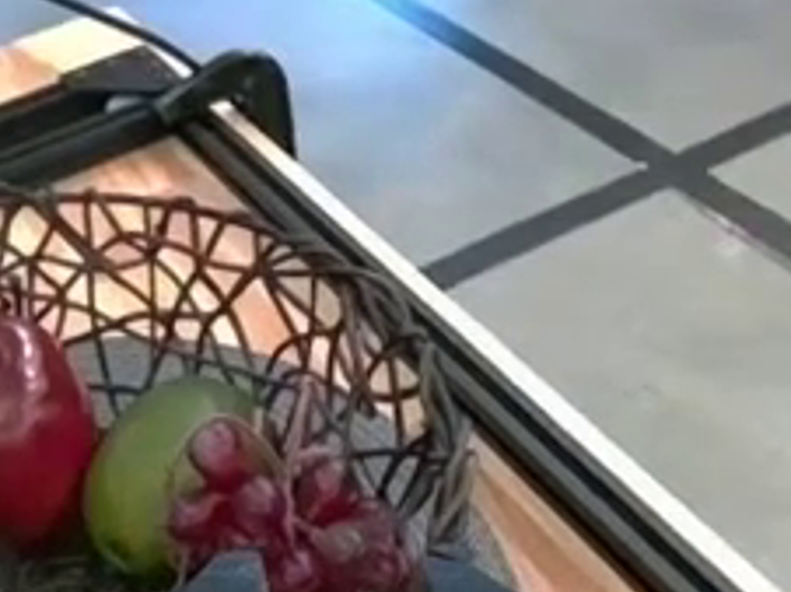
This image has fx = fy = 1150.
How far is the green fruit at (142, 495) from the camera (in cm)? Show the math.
True size: about 7.5 cm
Endpoints: (109, 563), (200, 377)
Apparent size = sqrt((200 - 109)^2 + (563 - 377)^2) = 207 px
Distance = focal length * true size / apparent size = 1150 * 7.5 / 207 = 41.7 cm
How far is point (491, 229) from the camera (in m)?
1.955
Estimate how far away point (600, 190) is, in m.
2.000
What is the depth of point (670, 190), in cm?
197.2
